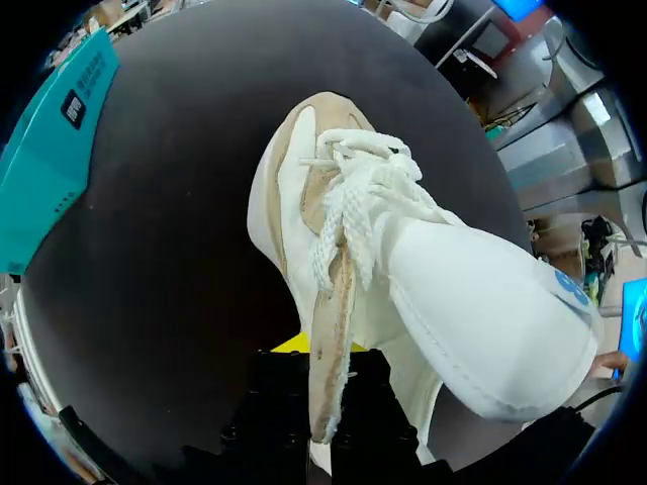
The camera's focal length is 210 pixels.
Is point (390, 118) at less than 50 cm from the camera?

yes

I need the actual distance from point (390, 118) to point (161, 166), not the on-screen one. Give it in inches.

I get 10.6 in.

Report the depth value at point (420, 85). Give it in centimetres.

Looks like 25.7 cm.

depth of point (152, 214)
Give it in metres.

It's 0.154 m away.

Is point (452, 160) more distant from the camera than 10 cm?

yes

